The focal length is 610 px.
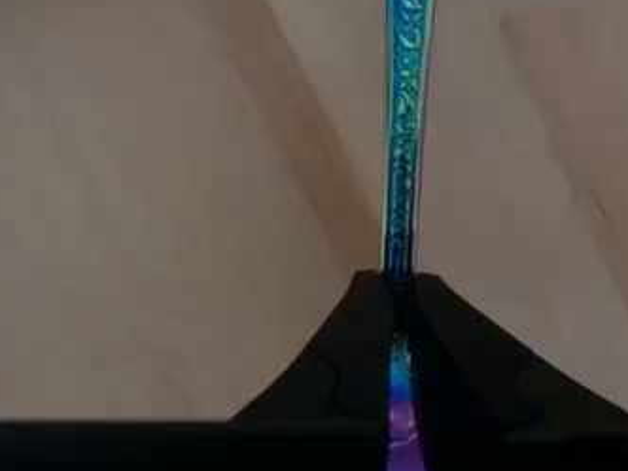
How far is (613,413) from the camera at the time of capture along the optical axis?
0.061m

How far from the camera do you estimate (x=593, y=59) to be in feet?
0.465

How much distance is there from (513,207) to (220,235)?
7.2 cm

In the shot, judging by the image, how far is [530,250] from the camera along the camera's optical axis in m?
0.149

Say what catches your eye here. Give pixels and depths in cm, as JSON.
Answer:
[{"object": "purple-and-teal spoon", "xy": [403, 82], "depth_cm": 9.6}]

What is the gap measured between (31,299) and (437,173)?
10.5 cm

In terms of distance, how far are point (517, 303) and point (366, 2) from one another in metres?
0.082

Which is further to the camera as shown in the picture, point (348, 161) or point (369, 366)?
point (348, 161)

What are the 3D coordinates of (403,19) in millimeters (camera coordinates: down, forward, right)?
(-35, 96, 14)

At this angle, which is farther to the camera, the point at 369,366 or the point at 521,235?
the point at 521,235

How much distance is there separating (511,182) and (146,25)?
96mm

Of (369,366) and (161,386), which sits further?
(161,386)

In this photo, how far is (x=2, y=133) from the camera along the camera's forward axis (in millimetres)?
151

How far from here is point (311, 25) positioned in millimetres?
144

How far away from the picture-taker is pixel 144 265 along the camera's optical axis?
154mm

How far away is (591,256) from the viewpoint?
0.148 metres

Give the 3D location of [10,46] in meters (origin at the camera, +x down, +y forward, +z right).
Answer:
(-0.045, 0.148, -0.072)

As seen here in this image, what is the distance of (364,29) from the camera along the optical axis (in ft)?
0.471
